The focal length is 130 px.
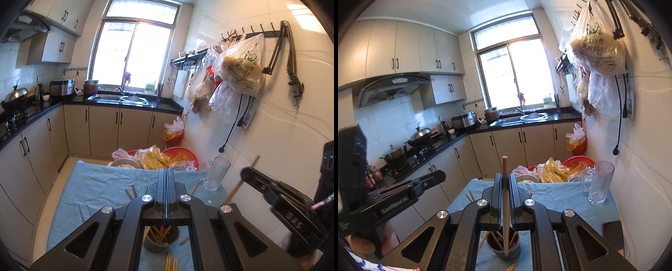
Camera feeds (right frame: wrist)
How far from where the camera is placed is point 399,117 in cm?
117.2

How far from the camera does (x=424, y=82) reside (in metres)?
1.09

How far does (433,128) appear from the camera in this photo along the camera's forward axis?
4.115 ft

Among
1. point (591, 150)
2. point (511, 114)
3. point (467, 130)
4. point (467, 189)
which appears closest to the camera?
point (467, 189)

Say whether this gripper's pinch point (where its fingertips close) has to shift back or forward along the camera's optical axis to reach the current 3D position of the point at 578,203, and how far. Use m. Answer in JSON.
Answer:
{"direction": "forward", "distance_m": 0.256}

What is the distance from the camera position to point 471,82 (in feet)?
6.40

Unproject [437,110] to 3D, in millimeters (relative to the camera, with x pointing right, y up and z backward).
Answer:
(-1039, 541, -1811)

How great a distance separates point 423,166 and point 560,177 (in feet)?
3.69

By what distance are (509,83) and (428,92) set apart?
1248 mm

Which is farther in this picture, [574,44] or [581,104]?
[581,104]

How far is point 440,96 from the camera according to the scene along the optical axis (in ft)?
4.97

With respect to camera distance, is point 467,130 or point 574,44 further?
point 467,130

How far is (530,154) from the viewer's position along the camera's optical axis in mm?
1533

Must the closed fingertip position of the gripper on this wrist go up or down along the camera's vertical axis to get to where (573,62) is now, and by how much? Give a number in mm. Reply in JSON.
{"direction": "up", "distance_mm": 395}

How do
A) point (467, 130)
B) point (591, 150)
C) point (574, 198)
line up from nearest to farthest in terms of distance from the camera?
point (574, 198) < point (591, 150) < point (467, 130)

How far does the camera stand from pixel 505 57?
1739mm

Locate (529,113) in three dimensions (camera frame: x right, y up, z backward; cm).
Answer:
(37.7, 42.5, -174.9)

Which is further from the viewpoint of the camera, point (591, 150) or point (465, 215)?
point (591, 150)

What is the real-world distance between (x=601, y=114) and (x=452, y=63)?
6.595ft

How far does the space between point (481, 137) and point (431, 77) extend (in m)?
1.08

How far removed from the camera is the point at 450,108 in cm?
208.1

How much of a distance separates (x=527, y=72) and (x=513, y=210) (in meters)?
2.04

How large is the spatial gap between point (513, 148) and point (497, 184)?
148.6 centimetres

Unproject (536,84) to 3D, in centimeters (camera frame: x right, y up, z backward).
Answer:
(50.9, 91.4, -175.7)

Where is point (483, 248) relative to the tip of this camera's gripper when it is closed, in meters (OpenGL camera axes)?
(-0.062, -0.295, -0.173)

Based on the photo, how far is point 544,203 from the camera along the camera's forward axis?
1.452ft

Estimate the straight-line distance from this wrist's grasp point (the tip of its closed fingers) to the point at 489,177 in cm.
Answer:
186.0
